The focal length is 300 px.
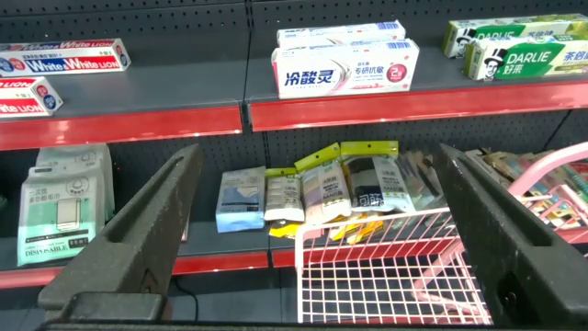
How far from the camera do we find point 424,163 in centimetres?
86.4

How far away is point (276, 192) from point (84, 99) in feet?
1.574

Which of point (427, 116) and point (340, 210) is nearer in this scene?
point (427, 116)

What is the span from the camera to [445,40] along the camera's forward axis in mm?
523

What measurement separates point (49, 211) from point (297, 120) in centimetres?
69.4

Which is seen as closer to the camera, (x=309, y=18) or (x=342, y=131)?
(x=309, y=18)

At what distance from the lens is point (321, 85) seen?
415 millimetres

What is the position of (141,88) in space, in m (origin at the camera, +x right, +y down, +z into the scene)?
(-0.235, -0.115, 0.466)

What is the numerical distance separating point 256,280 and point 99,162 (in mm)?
632

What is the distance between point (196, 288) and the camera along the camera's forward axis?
1063 mm

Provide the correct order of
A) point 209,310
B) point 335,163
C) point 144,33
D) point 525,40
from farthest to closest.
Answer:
point 209,310 > point 335,163 > point 144,33 > point 525,40

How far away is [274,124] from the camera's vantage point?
17.03 inches

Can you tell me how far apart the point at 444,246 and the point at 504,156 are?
0.331 metres

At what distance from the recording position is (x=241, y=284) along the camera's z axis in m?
1.078

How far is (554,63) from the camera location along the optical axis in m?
0.447

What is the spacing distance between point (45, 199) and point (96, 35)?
1.381 feet

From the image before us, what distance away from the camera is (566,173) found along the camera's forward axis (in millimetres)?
937

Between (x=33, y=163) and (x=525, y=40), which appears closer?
(x=525, y=40)

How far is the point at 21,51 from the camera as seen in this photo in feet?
1.618

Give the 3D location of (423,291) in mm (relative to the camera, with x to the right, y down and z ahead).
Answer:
(314, 311, 749)

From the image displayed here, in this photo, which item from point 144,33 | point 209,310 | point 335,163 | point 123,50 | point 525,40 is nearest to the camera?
point 525,40

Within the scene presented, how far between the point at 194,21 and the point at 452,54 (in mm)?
500

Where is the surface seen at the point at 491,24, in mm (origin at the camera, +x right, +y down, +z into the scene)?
(315, -223, 491)
